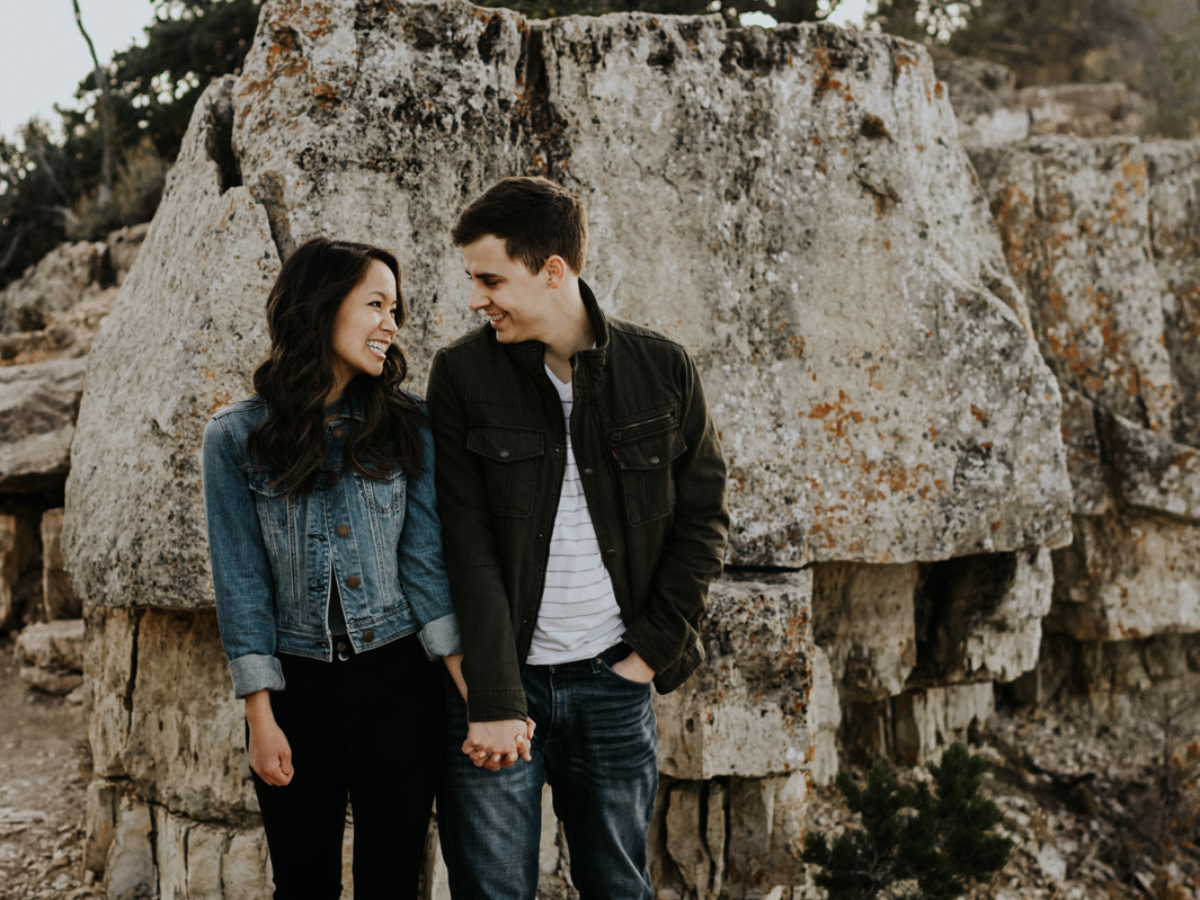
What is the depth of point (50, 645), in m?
7.309
